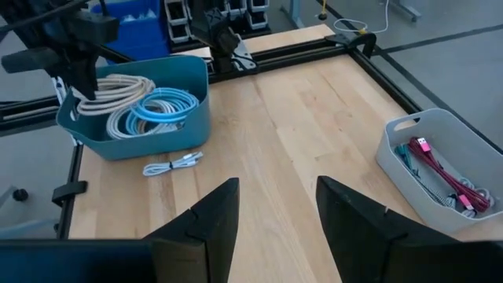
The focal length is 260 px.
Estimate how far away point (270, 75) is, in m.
0.697
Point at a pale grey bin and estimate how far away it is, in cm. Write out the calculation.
Location: (472, 156)
Edge pixels: (406, 197), (481, 139)
Apparent size = √((481 − 406)² + (197 − 139)²) = 95 px
True size ≈ 15.8 cm
Depth = focal length × true size ÷ apparent size = 260 × 15.8 ÷ 95 = 43.2 cm
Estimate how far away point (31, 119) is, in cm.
61.6
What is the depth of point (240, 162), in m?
0.517
